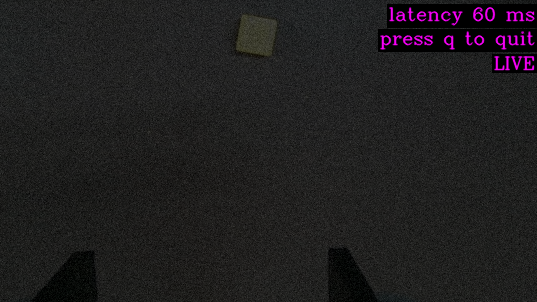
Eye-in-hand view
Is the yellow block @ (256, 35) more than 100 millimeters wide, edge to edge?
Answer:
nope
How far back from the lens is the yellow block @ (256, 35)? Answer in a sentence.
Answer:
Measured from the camera, the yellow block @ (256, 35) is 543 millimeters away.
